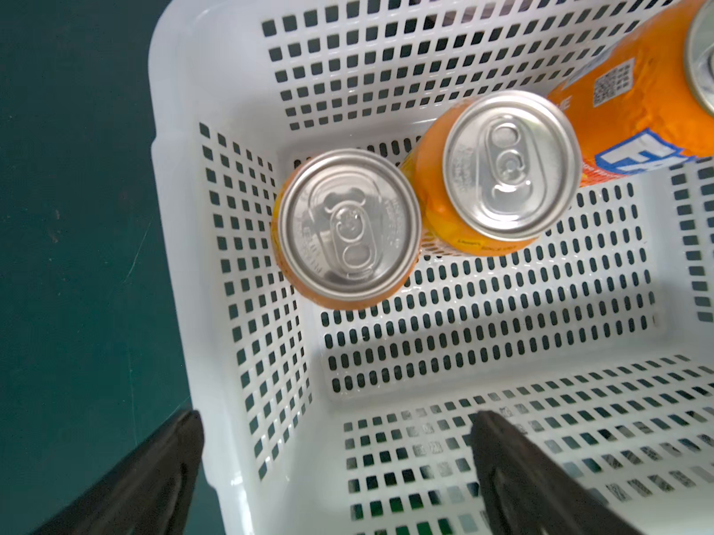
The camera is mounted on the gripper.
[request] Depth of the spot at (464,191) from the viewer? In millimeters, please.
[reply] Somewhere near 119 millimeters.
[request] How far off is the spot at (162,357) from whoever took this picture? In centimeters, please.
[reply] The spot at (162,357) sits about 22.4 centimeters away.
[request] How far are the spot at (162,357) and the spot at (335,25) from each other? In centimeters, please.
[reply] Looks like 24.0 centimeters.
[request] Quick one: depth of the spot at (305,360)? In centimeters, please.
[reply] Somewhere near 21.3 centimeters.
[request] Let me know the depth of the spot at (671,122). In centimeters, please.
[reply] It's 13.2 centimeters away.
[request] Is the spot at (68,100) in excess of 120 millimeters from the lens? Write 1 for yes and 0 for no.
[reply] 1
